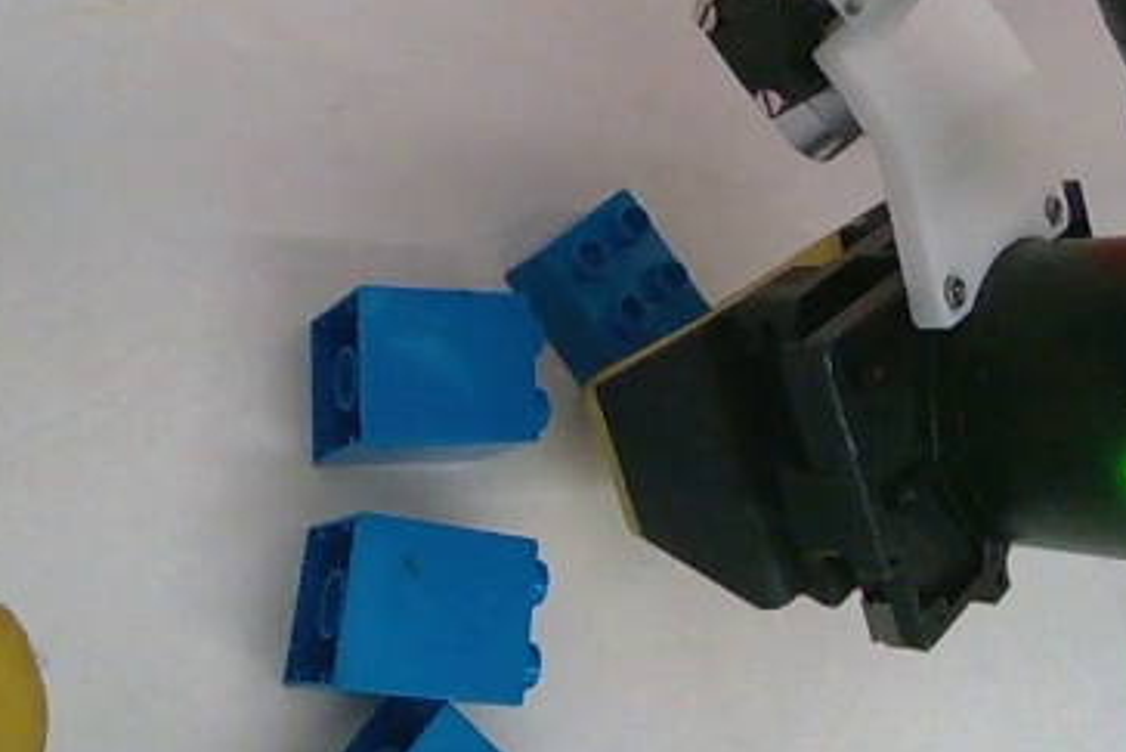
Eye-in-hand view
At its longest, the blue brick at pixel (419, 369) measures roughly 48 millimeters.
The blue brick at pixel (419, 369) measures 32 millimeters across.
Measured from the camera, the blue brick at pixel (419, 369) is 242 millimeters away.
